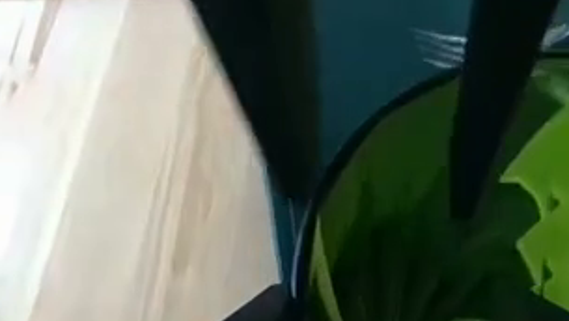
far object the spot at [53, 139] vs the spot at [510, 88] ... spot at [53, 139]
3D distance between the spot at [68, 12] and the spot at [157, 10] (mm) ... 57
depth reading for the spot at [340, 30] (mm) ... 328
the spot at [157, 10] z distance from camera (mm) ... 365
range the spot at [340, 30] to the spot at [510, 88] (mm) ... 245
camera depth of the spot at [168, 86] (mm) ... 337
